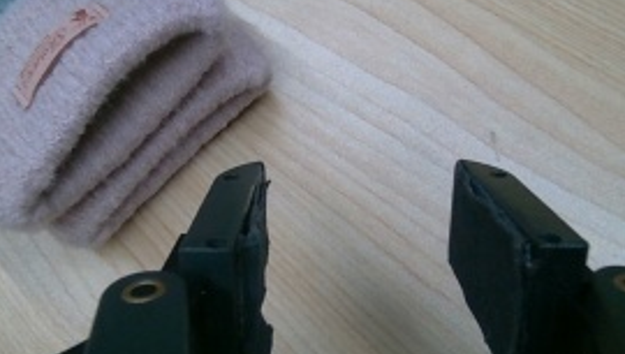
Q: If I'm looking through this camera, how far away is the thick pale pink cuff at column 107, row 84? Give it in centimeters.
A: approx. 12.0 cm
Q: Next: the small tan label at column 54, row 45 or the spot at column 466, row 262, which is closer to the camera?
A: the spot at column 466, row 262
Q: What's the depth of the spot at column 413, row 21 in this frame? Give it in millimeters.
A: approx. 170 mm
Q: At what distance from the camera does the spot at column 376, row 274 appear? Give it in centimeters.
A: approx. 14.1 cm
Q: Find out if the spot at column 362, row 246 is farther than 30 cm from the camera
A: no
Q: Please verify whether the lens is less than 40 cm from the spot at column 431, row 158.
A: yes
